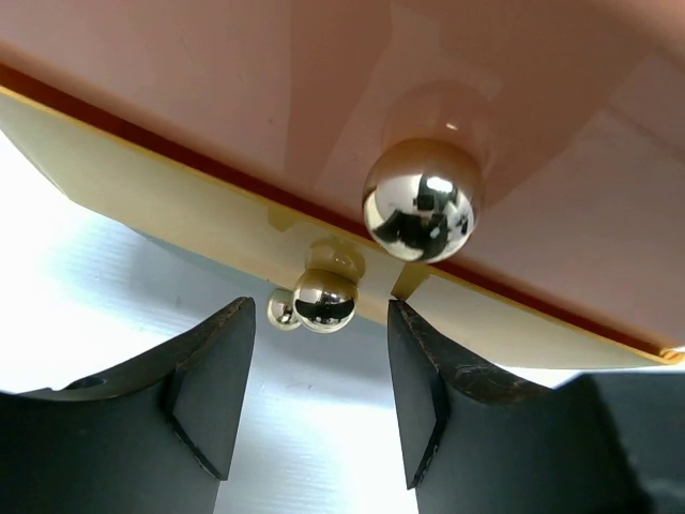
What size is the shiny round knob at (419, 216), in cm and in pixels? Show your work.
Actual size ≈ 2.3 cm
Opposite edges: (415, 260), (426, 140)
Size in the image = √((426 - 415)² + (260 - 140)²) = 121 px
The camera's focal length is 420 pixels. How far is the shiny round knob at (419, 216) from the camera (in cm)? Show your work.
Distance = focal length · actual size / size in the image = 420 · 2.3 / 121 = 8.0 cm
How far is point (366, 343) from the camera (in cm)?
28.8
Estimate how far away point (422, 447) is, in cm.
8.8
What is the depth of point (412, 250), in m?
0.080
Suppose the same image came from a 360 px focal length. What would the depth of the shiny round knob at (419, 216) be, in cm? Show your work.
Distance = focal length · actual size / size in the image = 360 · 2.3 / 121 = 6.8 cm
